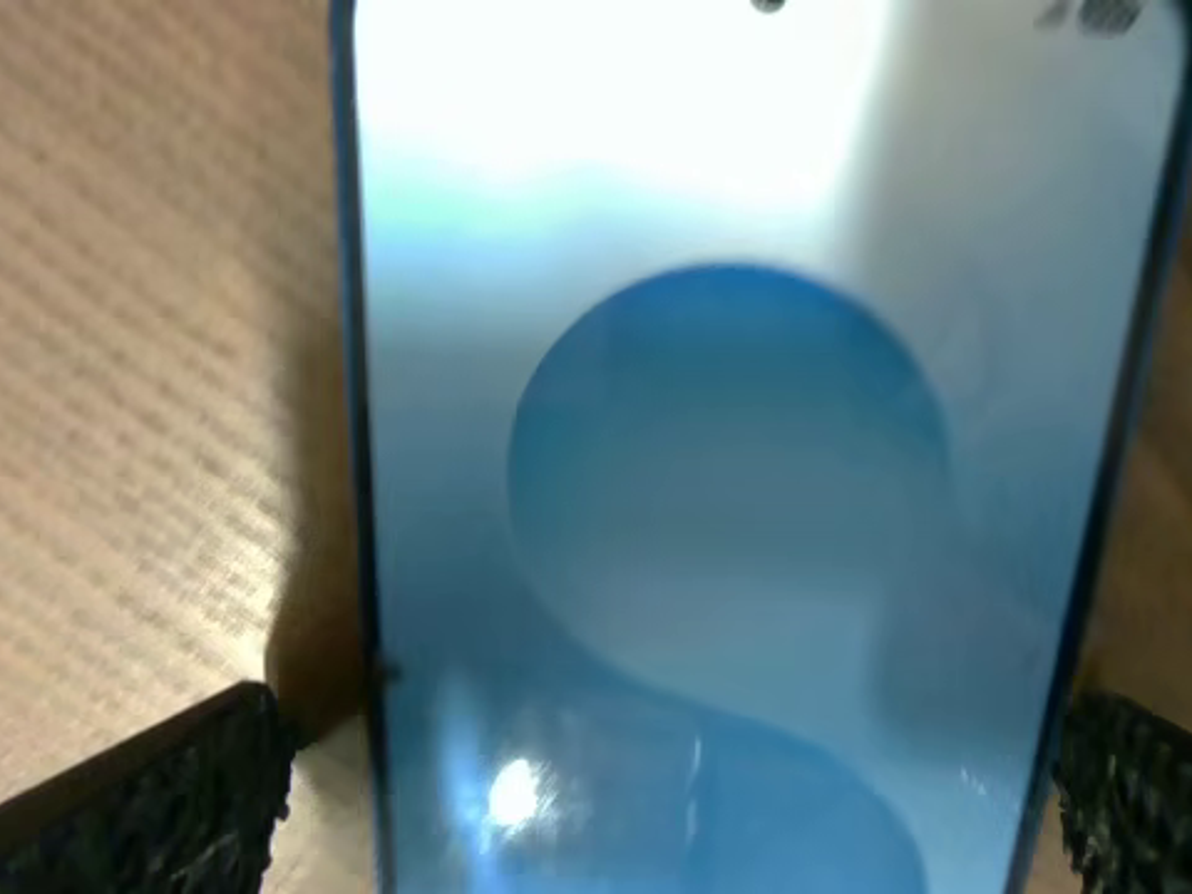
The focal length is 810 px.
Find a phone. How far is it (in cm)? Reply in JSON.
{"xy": [761, 232], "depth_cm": 8.1}
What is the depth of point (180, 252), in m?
0.084
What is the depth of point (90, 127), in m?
0.080
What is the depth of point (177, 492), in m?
0.091
